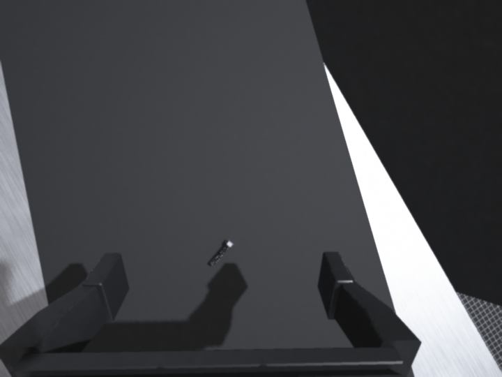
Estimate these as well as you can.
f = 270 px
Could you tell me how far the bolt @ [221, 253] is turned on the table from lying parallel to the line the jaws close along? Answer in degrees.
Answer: 49 degrees.
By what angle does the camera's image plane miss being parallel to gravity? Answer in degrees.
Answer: 82 degrees.
